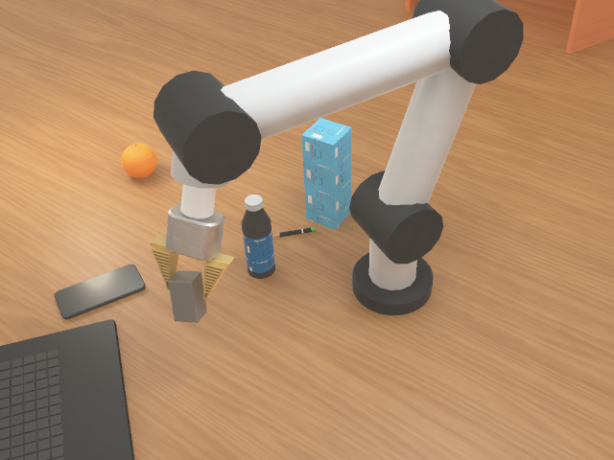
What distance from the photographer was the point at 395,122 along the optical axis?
5.540 ft

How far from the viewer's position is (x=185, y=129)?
89.3cm

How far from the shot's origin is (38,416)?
1.104 m

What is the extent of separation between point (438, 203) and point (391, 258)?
353 millimetres

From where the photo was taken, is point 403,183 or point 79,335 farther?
point 79,335

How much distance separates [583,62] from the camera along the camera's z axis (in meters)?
1.857

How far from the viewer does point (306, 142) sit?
1.315 m

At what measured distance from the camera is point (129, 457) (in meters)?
1.046

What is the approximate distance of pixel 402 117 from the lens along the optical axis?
170.3cm

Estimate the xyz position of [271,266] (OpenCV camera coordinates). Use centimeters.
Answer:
(-6.3, 6.7, 131.9)

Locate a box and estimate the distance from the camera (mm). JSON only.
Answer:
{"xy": [327, 172], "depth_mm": 1331}

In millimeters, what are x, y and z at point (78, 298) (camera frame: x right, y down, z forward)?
(-405, 122, 1294)

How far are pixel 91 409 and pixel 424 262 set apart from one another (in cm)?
60.4

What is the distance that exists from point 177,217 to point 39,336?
408 mm

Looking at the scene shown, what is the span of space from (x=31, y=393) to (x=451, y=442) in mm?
646

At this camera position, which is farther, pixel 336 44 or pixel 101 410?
pixel 336 44

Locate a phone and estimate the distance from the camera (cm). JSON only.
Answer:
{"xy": [99, 291], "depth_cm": 130.4}

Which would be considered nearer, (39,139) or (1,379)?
(1,379)

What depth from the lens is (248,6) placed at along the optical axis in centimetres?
219.1
